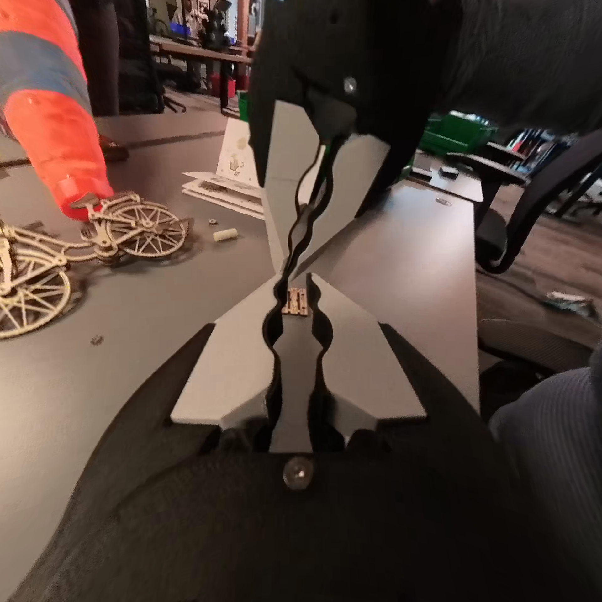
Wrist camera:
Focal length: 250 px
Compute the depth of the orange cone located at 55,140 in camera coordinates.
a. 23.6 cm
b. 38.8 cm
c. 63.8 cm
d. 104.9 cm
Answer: a
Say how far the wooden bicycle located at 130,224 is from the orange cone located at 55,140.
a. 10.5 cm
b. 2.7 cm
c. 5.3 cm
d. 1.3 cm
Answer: a
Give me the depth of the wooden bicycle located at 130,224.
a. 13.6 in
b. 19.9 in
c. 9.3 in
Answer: c
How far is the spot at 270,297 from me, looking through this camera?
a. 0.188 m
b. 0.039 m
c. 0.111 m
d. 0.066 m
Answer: c
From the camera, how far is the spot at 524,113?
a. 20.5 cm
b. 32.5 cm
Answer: a
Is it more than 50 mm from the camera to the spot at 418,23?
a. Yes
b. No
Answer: a
